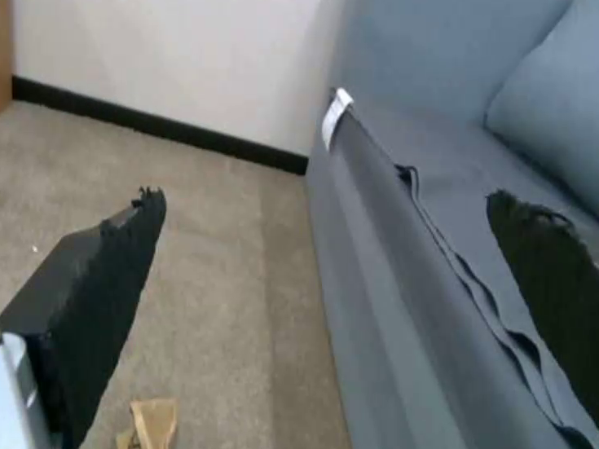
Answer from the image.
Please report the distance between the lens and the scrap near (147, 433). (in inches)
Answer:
18.5 in
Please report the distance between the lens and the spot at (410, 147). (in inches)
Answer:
26.3 in
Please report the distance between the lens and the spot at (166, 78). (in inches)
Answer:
42.9 in
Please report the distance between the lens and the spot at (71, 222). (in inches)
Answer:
31.0 in
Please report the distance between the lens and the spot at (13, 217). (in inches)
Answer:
29.3 in
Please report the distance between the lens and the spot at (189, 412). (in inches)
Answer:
22.9 in
